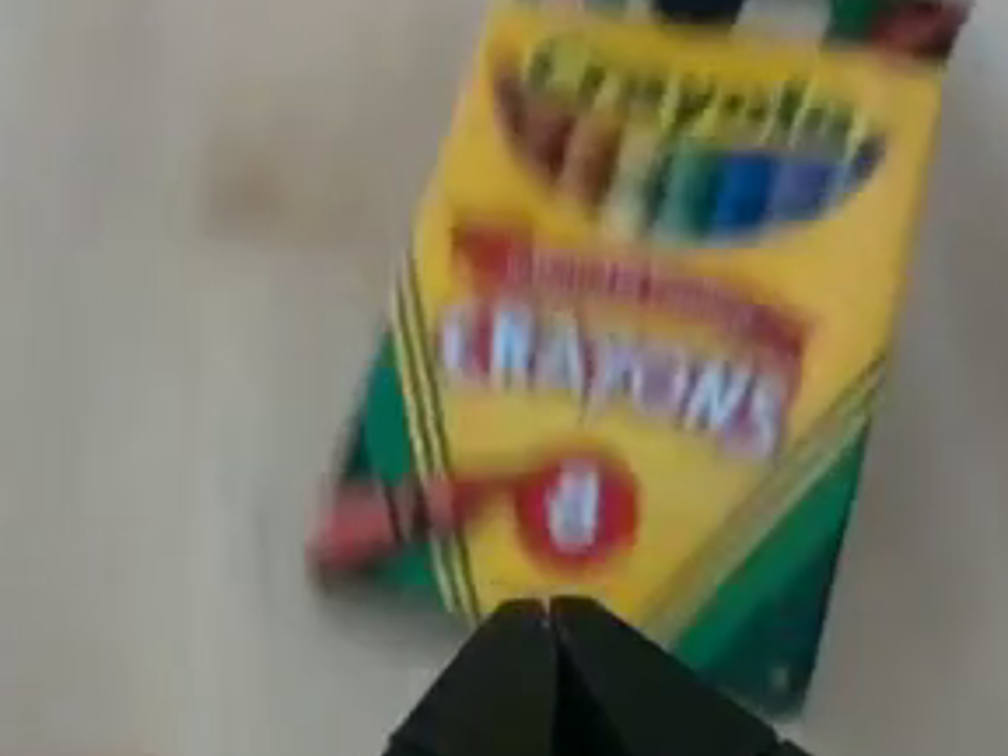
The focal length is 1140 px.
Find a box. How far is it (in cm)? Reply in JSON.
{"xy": [666, 327], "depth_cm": 15.5}
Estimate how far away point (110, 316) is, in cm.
17.7
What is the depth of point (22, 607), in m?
0.15
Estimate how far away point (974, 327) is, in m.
0.20
